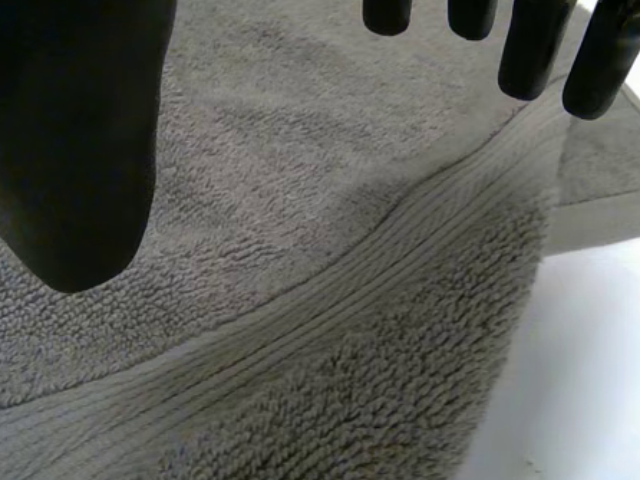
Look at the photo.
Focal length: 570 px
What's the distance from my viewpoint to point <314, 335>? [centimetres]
15.1
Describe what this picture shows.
A grey, fluffy towel with a ribbed woven band lies on a white surface, with the black fingers of a gripper at the top and left of the view.
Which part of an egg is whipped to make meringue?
The egg white
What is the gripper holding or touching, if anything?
Nothing clearly; it's over the cloth
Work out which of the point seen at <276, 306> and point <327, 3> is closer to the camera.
point seen at <276, 306>
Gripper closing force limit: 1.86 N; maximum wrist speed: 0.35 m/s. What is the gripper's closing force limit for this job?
The closing force limit is 1.86 N.
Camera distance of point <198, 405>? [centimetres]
13.4
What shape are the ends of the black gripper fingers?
The ends of the black fingers are rounded.
